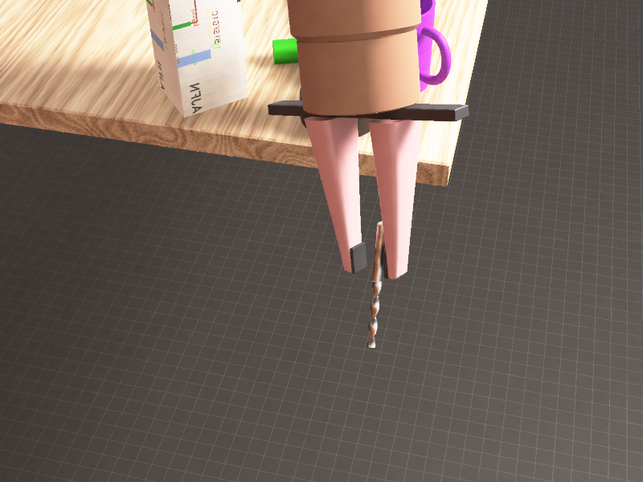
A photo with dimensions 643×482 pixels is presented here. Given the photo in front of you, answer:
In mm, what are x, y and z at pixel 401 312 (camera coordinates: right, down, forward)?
(154, 137, 1800)

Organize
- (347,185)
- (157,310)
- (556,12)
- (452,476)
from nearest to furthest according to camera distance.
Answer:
(347,185) < (452,476) < (157,310) < (556,12)

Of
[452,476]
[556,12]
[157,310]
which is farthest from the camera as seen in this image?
[556,12]

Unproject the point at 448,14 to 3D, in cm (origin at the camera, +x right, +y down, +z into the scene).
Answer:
(15.1, -27.0, 111.4)

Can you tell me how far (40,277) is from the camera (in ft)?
6.16

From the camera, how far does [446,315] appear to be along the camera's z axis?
1793 millimetres

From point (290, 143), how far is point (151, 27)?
0.19 m

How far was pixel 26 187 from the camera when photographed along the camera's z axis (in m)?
2.08

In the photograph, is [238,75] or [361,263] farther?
[238,75]

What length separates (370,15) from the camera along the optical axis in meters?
0.44

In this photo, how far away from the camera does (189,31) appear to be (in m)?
0.90

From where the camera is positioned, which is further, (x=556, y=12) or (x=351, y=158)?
(x=556, y=12)

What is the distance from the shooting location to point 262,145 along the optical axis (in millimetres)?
943

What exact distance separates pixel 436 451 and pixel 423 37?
0.84 m

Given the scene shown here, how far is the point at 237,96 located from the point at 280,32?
0.474ft

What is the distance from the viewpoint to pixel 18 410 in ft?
5.37

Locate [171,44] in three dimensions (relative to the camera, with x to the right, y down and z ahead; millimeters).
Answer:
(-146, -192, 913)

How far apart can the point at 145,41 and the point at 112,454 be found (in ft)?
2.57

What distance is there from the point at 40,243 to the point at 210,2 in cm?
118.2

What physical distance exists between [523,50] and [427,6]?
5.232 ft

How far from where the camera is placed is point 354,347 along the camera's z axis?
173.6cm

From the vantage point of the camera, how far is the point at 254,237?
195.8cm

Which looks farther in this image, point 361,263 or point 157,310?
point 157,310
